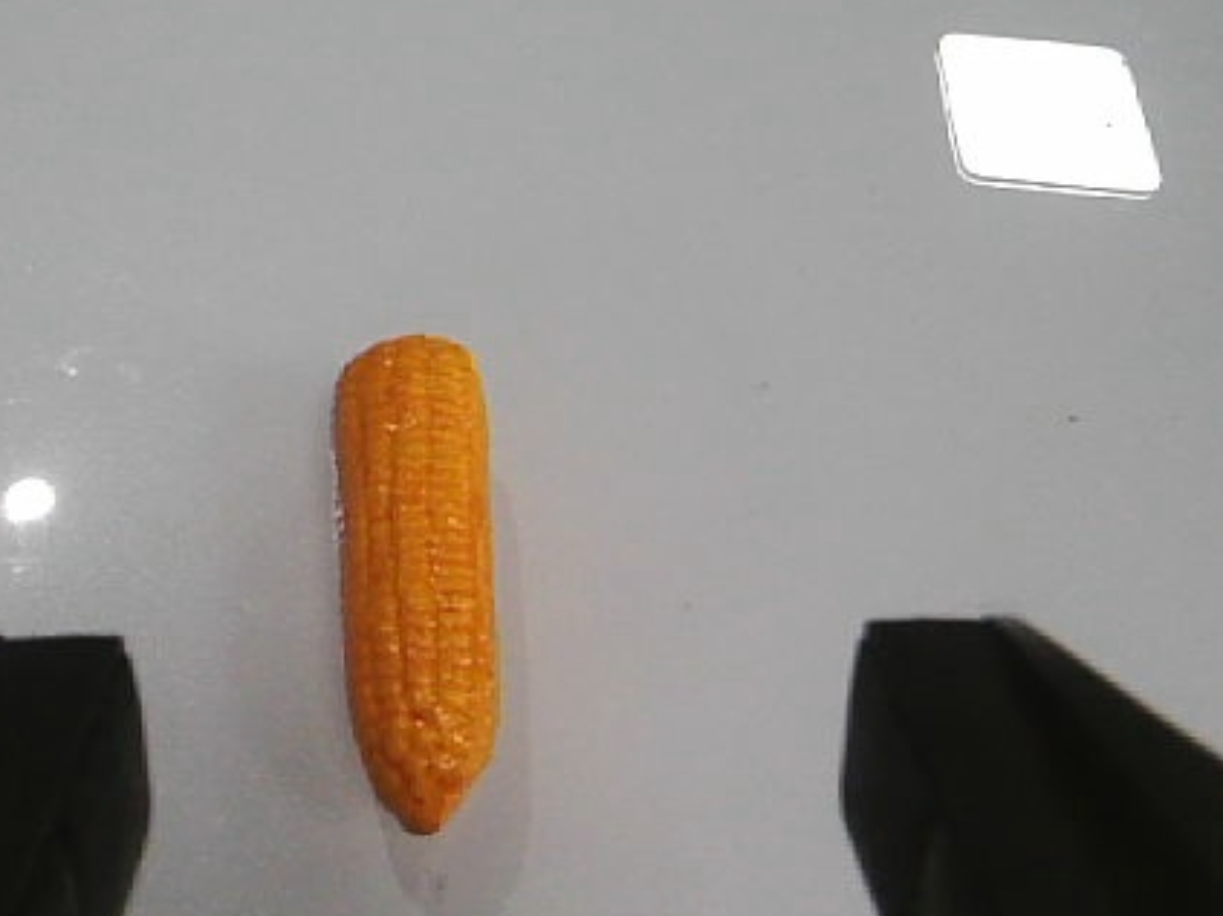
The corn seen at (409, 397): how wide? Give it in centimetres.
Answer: 3.8 centimetres
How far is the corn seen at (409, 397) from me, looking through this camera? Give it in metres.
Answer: 0.387 metres
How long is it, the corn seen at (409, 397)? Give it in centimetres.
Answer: 13.1 centimetres
